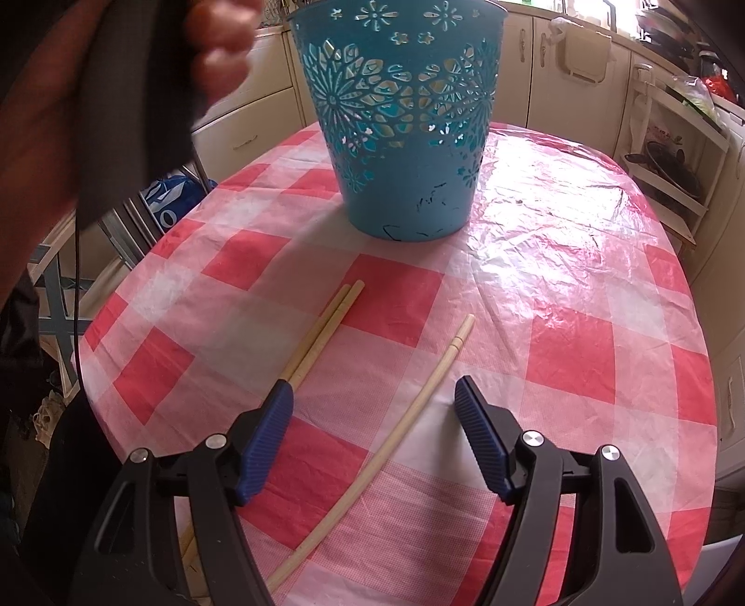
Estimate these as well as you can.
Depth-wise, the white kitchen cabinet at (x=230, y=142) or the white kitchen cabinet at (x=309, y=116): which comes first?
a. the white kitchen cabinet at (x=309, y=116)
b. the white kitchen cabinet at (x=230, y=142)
b
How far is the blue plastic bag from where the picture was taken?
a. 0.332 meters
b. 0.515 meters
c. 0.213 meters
b
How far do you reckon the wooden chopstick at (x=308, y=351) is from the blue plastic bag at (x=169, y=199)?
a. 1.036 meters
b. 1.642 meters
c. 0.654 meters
c
